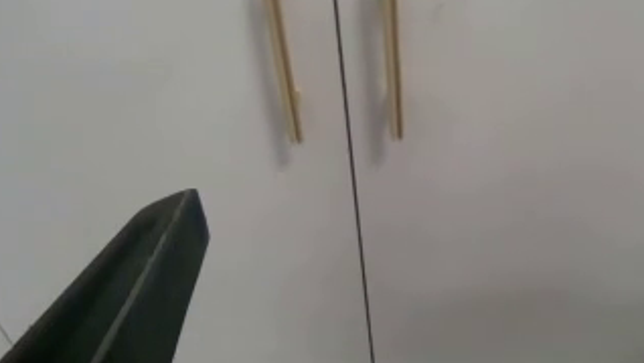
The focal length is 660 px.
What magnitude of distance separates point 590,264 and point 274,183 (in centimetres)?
32.7

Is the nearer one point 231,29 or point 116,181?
point 231,29

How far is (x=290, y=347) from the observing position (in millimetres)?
745

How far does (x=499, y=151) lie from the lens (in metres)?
0.559

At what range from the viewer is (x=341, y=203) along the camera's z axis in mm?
605

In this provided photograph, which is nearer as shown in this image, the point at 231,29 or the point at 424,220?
the point at 231,29

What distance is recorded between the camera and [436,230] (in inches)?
24.38

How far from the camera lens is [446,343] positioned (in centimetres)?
73.0

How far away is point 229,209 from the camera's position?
619mm

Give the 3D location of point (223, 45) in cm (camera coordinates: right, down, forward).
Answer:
(-7.1, -10.1, 51.5)

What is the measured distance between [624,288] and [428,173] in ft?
0.890

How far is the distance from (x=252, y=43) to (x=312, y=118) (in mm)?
78

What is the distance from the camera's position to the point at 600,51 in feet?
1.622

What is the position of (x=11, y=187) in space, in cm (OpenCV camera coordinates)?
(-27.2, 0.7, 61.8)

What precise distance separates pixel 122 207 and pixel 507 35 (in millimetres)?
370

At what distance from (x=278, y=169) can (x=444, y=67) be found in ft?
0.556

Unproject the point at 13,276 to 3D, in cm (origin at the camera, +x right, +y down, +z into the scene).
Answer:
(-30.6, 9.7, 69.3)

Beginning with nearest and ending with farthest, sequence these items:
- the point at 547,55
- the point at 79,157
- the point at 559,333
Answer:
the point at 547,55 < the point at 79,157 < the point at 559,333

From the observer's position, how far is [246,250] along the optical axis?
2.131ft

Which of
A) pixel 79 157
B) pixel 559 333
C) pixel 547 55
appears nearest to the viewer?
pixel 547 55

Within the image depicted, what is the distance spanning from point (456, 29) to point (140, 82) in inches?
9.75

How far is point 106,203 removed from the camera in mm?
623
